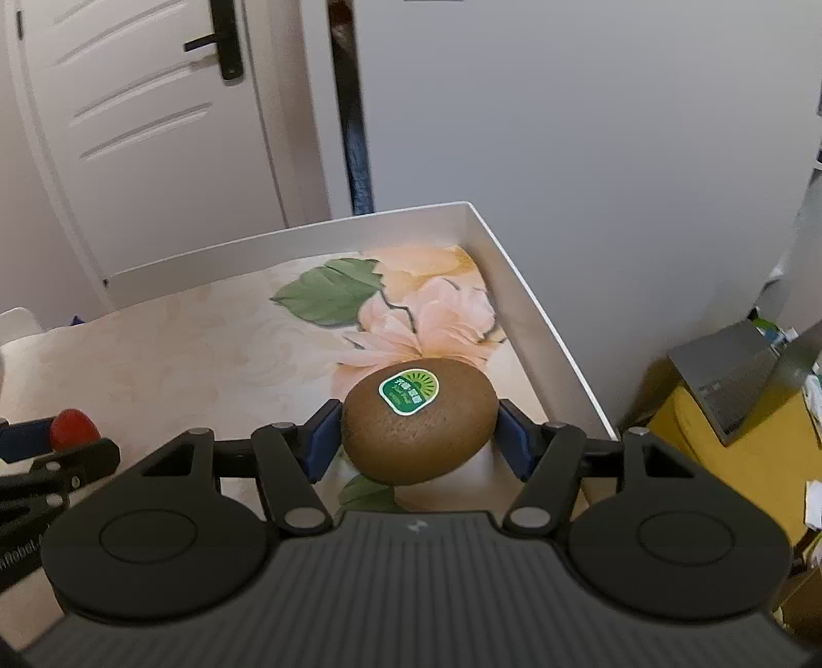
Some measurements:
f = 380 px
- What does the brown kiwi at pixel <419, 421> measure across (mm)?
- It's about 54 millimetres across.
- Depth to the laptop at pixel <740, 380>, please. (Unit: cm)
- About 50.3 centimetres from the camera.
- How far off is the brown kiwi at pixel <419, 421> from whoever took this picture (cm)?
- About 11.6 centimetres from the camera.
